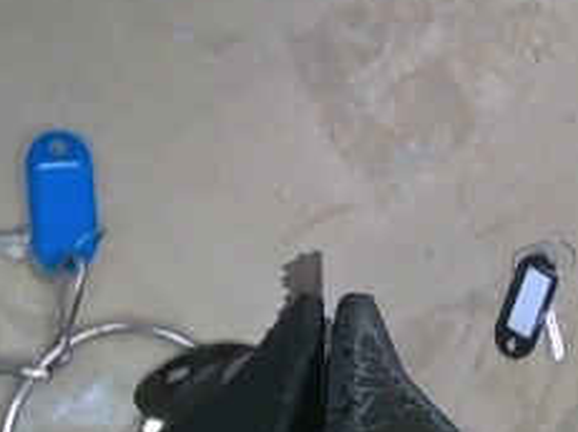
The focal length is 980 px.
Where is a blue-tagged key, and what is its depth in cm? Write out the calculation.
Position in the image: (64, 232)
Opposite edges: (58, 131), (66, 264)
Size in the image = √((66 - 58)² + (264 - 131)²) = 133 px
Physical size ≈ 4.6 cm
Distance from the camera = focal length · physical size / size in the image = 980 · 4.6 / 133 = 33.9 cm
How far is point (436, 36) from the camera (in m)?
0.441
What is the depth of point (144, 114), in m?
0.364
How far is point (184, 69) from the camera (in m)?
0.375
